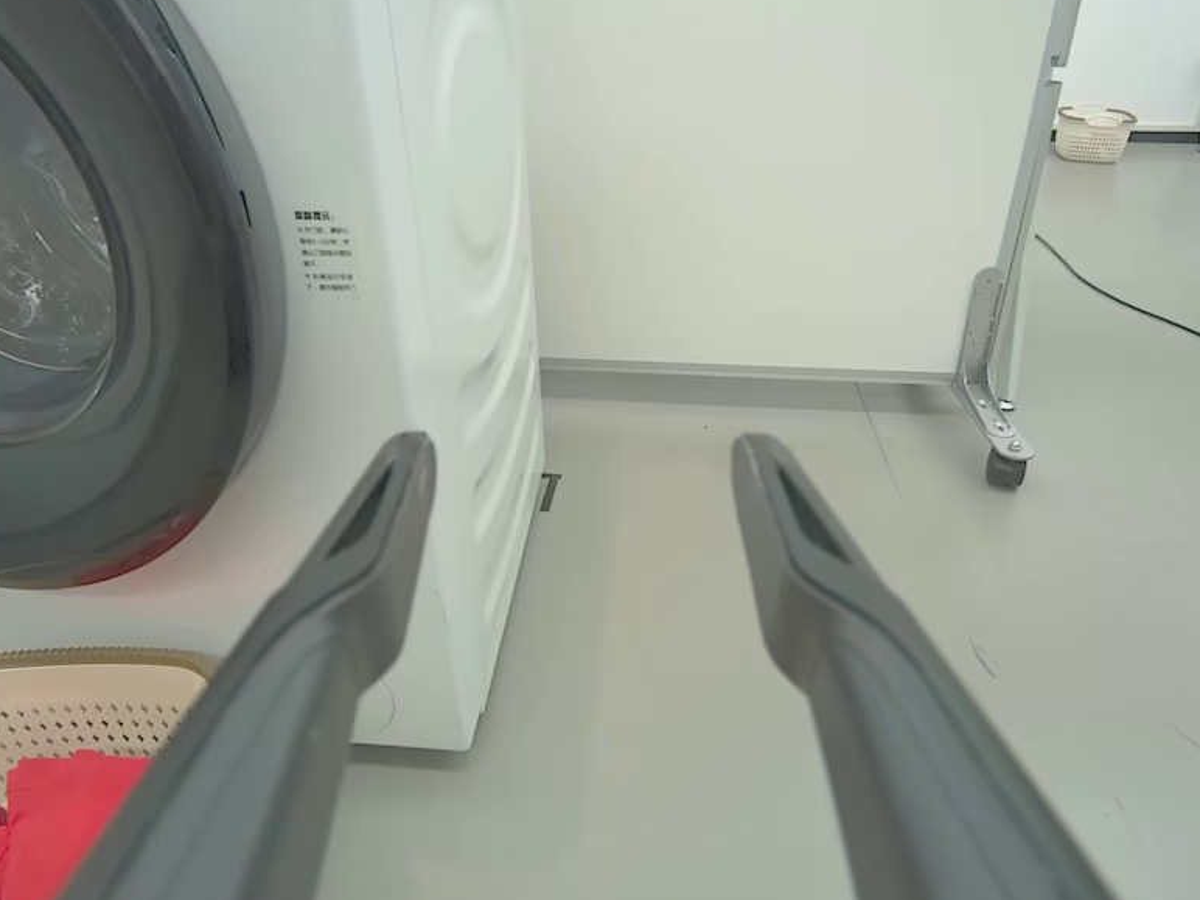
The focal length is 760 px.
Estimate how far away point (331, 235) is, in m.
0.390
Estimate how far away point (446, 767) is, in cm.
61.1
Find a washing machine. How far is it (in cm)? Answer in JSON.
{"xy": [38, 257], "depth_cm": 45.0}
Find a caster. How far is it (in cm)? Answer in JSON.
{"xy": [1006, 470], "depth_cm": 82.8}
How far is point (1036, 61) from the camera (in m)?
0.784
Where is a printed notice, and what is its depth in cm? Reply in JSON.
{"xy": [322, 229], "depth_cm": 38.9}
